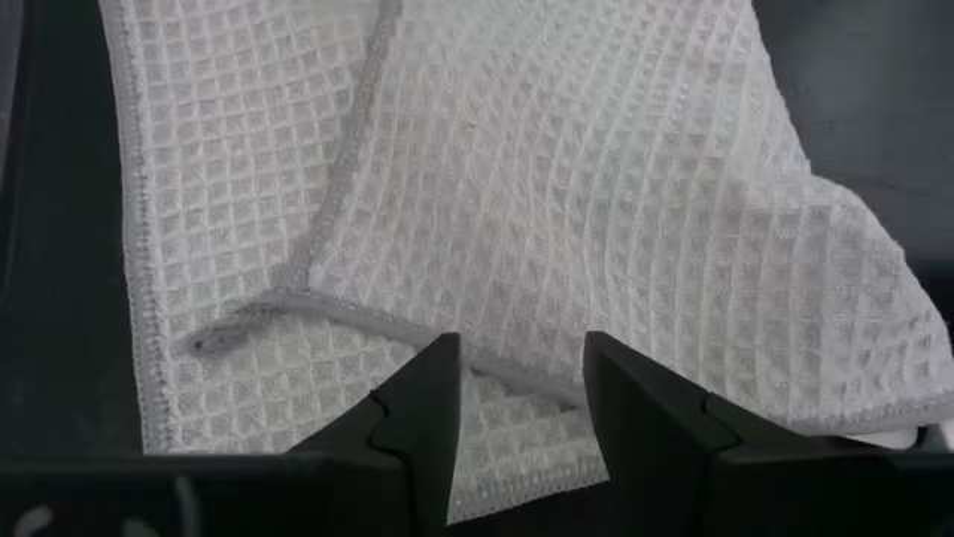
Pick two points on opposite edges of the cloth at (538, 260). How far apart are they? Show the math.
True size ≈ 20.3 cm
Edge pixels: (127, 260), (902, 260)
Apparent size = 902 − 127 = 775 px
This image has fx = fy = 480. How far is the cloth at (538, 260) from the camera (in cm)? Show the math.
Depth = focal length × true size / apparent size = 480 × 20.3 / 775 = 12.6 cm
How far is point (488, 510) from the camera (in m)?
0.120
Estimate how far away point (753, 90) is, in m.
0.148
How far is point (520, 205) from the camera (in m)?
0.134
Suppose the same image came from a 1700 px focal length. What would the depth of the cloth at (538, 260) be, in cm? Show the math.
Depth = focal length × true size / apparent size = 1700 × 20.3 / 775 = 44.5 cm
